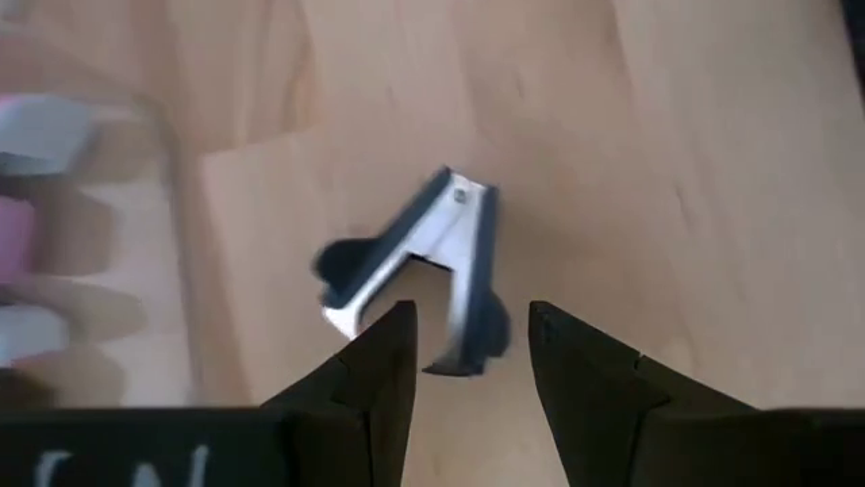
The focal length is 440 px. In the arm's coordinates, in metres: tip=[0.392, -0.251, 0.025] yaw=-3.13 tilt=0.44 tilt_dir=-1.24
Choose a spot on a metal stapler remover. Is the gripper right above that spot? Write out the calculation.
Metal stapler remover: pixel (439, 232)
Going straight down, the gripper lands at: (476, 324)
Error right in the image ≈ -0.010 m
Error up in the image ≈ 0.023 m
Image right, in the arm's axes = (cos(yaw), sin(yaw)) = (cos(-3.13), sin(-3.13)) = (-1.000, -0.012)
Image up, in the arm's axes = (-sin(yaw), cos(yaw)) = (0.012, -1.000)
Move = error right × image right + error up × image up = -0.010 × (-1.000, -0.012) + 0.023 × (0.012, -1.000) = (0.010, -0.023) m
New position = tip + move = (0.392, -0.251) + (0.010, -0.023) = (0.402, -0.274) m
Distance to move = √(0.010² + (-0.023)²) = 0.025 m
Lined up (within 0.02 m)? 0.025 ≥ 0.02, so no
